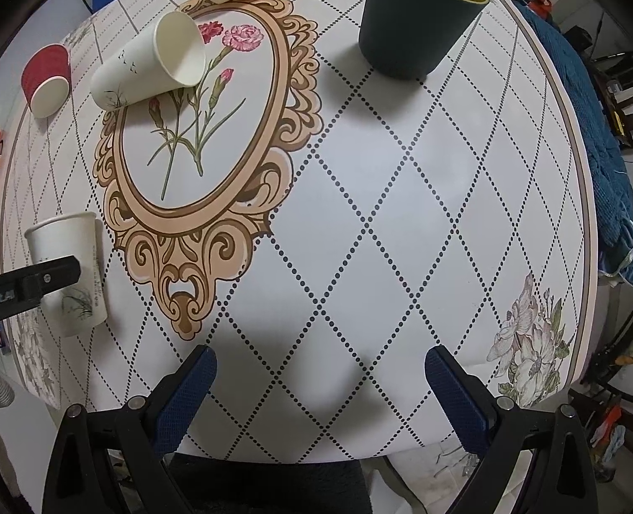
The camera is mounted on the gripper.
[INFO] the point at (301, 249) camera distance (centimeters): 17.4
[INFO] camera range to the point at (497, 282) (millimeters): 177
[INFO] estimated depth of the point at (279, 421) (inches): 7.0
